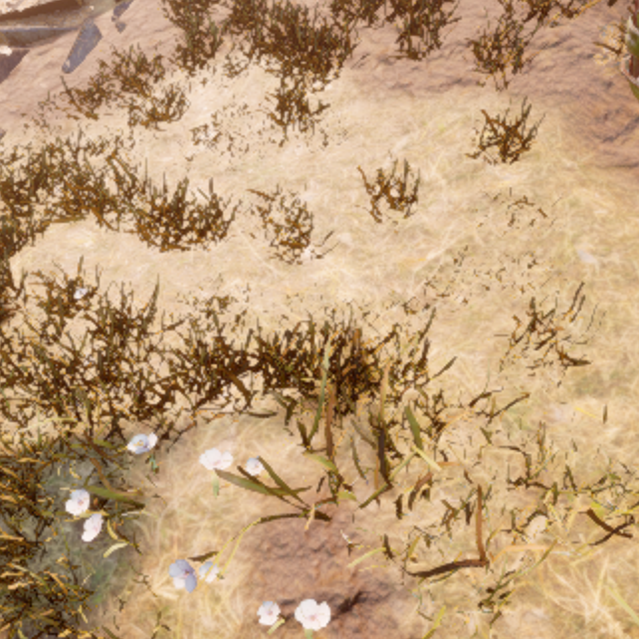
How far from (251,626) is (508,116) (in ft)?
19.8

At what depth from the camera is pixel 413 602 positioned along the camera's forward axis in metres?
4.30

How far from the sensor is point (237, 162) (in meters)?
8.52

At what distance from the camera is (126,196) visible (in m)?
8.32

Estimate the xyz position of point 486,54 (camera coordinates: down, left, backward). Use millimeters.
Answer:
(-3267, -2140, -8729)

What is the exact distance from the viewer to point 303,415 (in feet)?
18.2

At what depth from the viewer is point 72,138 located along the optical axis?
9606 mm

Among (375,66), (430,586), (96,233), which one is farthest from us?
(375,66)

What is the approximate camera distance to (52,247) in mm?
7960

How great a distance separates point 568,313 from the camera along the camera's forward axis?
19.0ft

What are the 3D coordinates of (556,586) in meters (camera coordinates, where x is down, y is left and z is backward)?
(1.99, -1.77, -4.45)

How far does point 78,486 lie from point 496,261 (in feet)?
14.9

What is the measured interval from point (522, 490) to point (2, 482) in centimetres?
453

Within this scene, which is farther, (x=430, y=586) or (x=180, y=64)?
(x=180, y=64)

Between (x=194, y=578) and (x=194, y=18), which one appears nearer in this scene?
(x=194, y=578)

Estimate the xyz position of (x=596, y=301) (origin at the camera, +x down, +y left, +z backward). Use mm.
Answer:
(-125, -2610, -6060)

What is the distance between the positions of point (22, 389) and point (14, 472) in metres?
0.83

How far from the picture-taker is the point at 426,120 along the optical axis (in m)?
8.23

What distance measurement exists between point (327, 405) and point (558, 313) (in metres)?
2.43

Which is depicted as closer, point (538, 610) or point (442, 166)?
point (538, 610)

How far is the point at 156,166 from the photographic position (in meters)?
8.85

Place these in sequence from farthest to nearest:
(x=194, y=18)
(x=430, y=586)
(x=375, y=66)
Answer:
(x=194, y=18) > (x=375, y=66) > (x=430, y=586)

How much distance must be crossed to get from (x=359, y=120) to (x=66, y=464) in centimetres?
549
